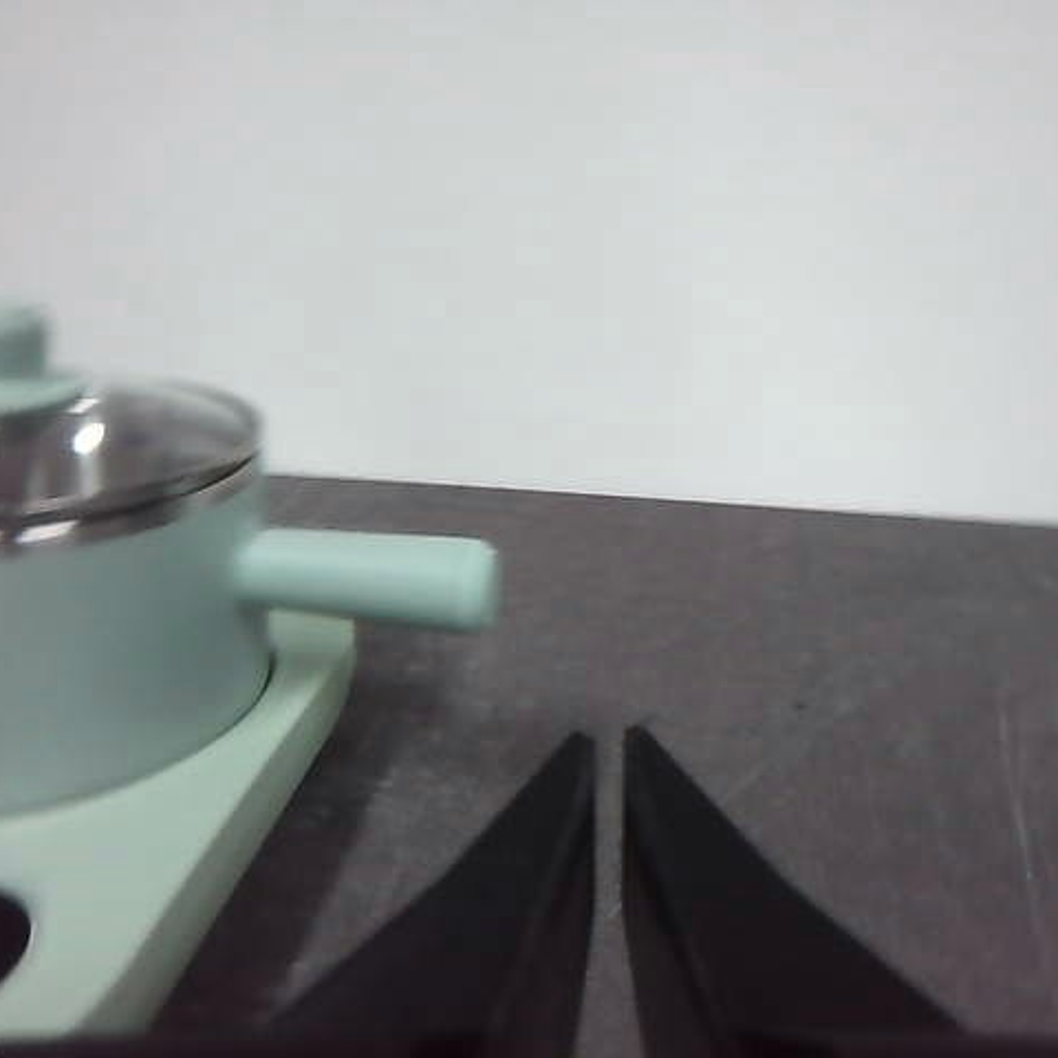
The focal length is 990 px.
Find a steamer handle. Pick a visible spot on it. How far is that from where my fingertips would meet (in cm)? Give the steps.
Where the fingertips would meet: at (612, 764), depth ≈ 12.3 cm
Steamer handle: at (366, 578), depth ≈ 31.7 cm
Forward = object depth - fingertip depth = 31.7 - 12.3 = 19.4 cm
Right of the fingertips ≈ -7.7 cm
Down from the fingertips ≈ -1.3 cm
Total distance = √(forward² + right² + down²) = √(19.4² + (-7.7)² + (-1.3)²) = 20.9 cm
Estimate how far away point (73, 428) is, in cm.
33.5
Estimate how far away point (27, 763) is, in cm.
28.6
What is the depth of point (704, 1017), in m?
0.074
